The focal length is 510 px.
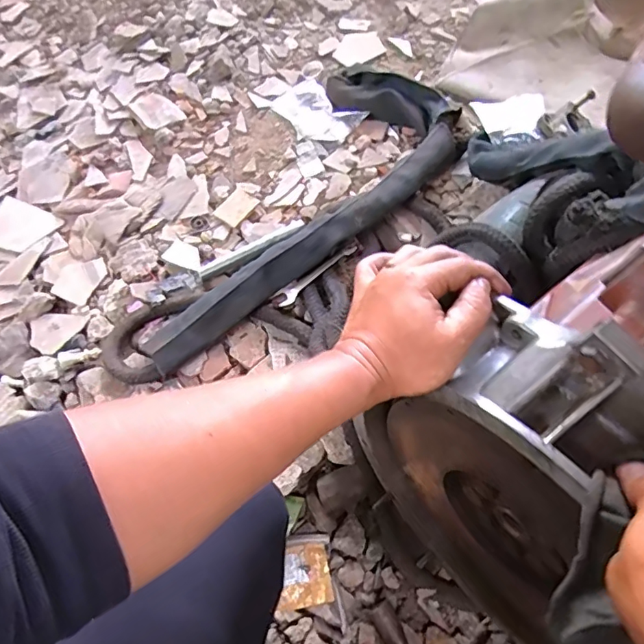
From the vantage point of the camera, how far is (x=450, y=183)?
0.859m

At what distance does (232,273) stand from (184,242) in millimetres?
110

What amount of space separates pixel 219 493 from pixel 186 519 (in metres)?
0.020

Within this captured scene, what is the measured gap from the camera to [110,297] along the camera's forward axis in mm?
789

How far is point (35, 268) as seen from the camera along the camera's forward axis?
80.9 cm

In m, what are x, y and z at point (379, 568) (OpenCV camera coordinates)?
(0.075, 0.319, 0.660)

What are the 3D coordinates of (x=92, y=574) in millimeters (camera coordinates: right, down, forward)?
(-92, 101, 204)

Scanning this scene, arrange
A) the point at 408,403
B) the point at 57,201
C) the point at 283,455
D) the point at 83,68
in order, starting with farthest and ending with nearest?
the point at 83,68, the point at 57,201, the point at 408,403, the point at 283,455

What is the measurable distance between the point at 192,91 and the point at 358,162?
0.341 m

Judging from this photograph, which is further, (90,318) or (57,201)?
(57,201)

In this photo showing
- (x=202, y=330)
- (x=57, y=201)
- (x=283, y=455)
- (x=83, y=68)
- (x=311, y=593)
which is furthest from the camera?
(x=83, y=68)

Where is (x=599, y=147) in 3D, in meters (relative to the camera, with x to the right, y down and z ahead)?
(0.320, -0.201, 0.588)

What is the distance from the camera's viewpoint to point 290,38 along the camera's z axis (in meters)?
1.001

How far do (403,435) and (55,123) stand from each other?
84.7 centimetres

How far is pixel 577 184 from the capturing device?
1.921 ft

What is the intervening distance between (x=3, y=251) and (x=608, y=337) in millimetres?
855

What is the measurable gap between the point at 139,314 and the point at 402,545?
0.494 meters

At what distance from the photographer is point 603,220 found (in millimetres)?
552

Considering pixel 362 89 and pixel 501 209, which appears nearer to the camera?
pixel 501 209

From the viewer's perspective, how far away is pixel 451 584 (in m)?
0.638

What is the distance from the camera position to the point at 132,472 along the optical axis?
21.4 centimetres

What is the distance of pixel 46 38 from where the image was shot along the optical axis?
0.988 meters
